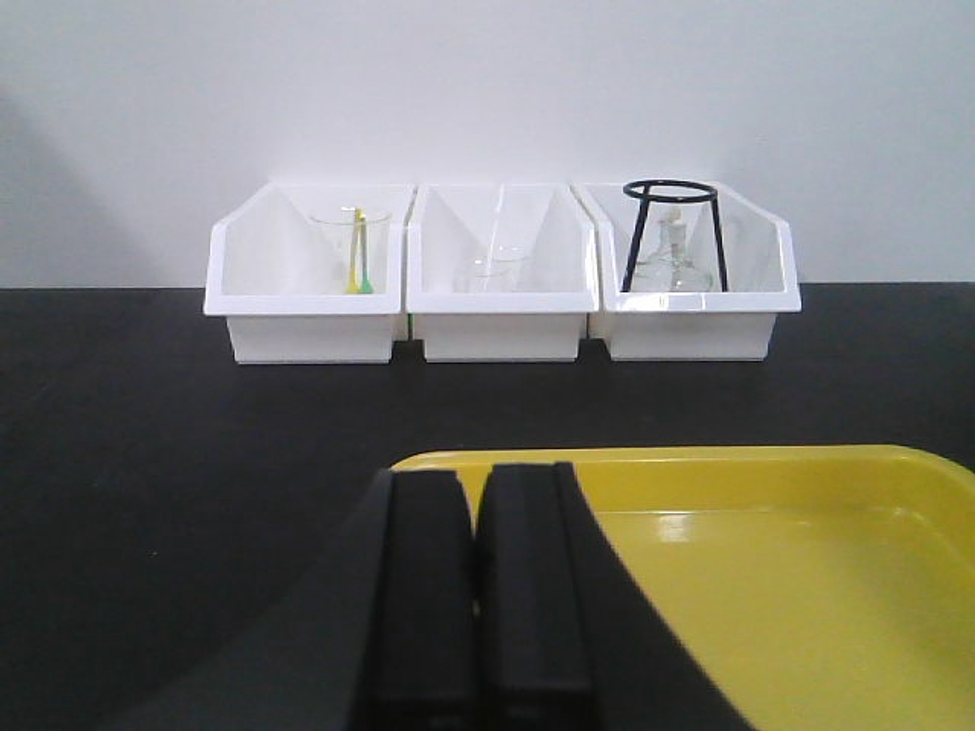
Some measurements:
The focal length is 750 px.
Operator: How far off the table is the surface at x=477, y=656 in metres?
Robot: 0.205 m
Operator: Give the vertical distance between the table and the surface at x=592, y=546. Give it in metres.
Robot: 0.206 m
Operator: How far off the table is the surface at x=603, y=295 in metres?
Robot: 0.065 m
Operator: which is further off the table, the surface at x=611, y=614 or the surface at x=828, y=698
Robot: The surface at x=611, y=614
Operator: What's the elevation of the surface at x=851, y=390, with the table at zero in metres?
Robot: 0.000 m
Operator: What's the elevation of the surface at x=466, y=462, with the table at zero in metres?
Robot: 0.035 m
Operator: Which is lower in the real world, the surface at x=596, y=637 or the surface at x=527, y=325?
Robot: The surface at x=527, y=325
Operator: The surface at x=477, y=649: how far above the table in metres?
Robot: 0.205 m
